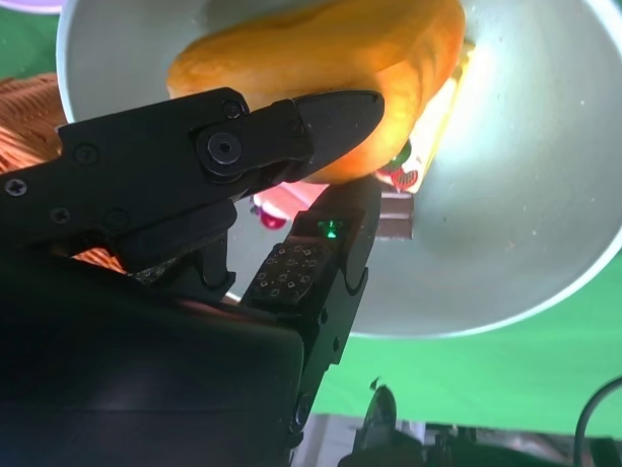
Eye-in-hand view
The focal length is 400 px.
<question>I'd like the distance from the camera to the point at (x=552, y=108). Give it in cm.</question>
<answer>15.3</answer>
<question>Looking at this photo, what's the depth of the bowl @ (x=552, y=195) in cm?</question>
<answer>16.2</answer>
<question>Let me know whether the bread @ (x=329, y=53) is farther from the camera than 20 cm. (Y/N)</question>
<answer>N</answer>
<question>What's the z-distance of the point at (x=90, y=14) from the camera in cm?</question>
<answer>11.9</answer>
